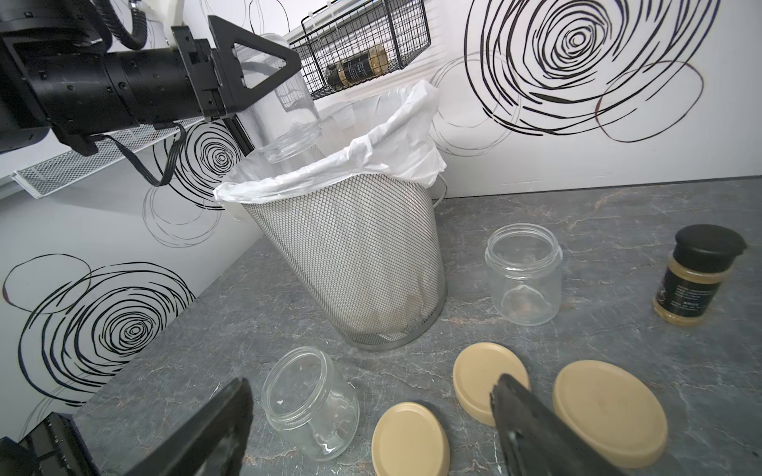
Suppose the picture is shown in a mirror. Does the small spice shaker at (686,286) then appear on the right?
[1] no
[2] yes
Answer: 1
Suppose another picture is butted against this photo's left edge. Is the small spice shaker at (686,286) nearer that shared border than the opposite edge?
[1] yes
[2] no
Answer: 2
